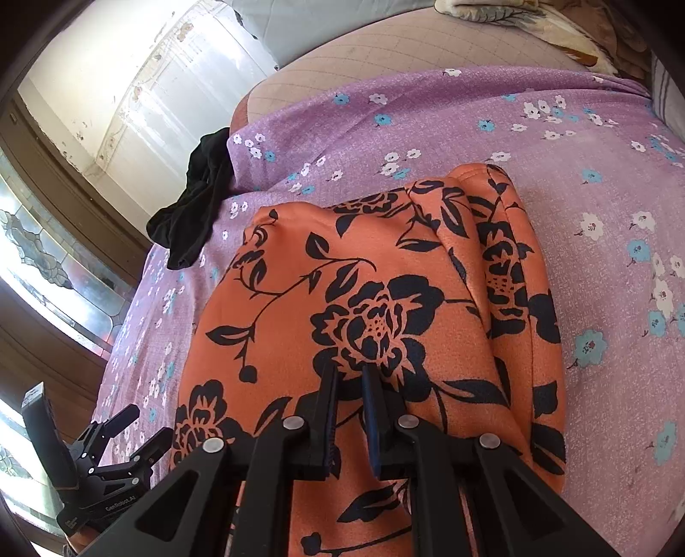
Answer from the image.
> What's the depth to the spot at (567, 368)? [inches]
Depth: 3.9 in.
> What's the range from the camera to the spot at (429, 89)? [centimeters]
The camera is 25.9 cm from the spot at (429, 89).
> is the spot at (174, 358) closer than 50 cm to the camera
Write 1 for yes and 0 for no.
1
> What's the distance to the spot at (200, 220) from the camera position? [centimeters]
46.5 cm from the camera.
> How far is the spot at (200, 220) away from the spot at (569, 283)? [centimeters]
I'd say 58.1 cm.
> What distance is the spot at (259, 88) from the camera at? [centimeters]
Looks like 37.9 cm.
